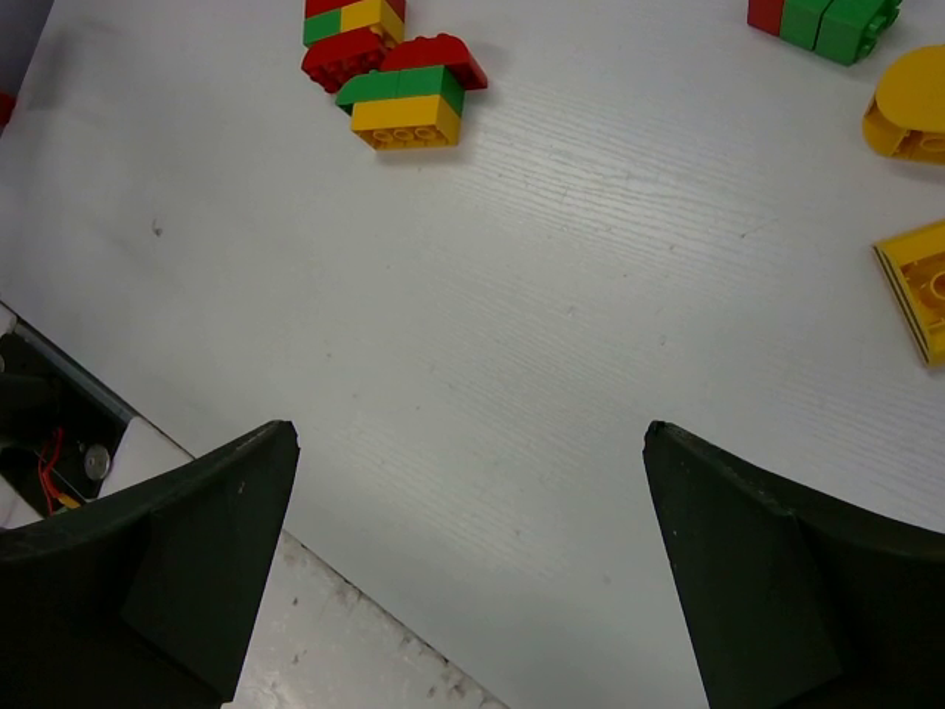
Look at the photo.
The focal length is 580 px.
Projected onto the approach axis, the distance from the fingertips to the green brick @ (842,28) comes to 0.21 metres.
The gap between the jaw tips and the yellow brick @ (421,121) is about 0.26 metres.
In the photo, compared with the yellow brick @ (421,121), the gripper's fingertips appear lower.
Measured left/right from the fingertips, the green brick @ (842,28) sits 0.17 metres to the right.
